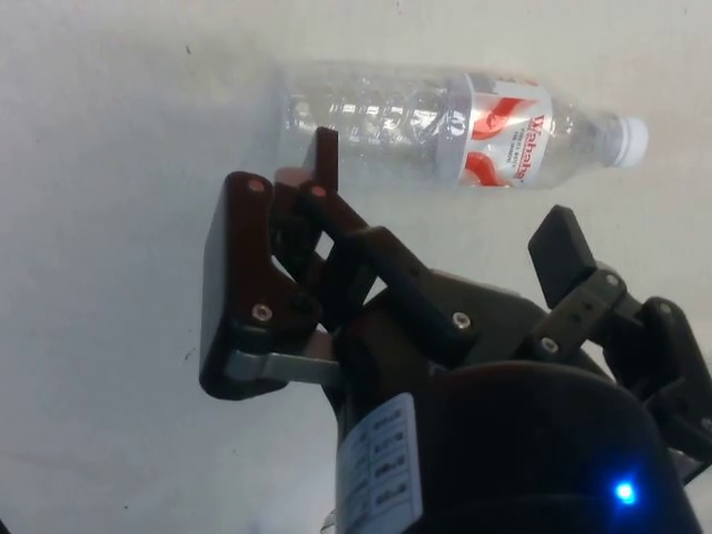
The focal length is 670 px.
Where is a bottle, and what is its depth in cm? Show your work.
Location: (446, 127)
Edges: (283, 117), (646, 139)
Size in the image = sqrt((646 - 283)^2 + (139 - 117)^2) = 364 px
True size: about 22.2 cm
Depth = focal length * true size / size in the image = 670 * 22.2 / 364 = 40.9 cm
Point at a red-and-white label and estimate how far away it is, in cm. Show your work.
Location: (510, 121)
Edges: (502, 186), (511, 81)
Size in the image = sqrt((511 - 502)^2 + (186 - 81)^2) = 105 px
True size: about 6.0 cm
Depth = focal length * true size / size in the image = 670 * 6.0 / 105 = 38.3 cm
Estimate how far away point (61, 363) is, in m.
0.544
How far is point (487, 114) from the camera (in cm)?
38.5
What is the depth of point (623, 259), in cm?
52.5
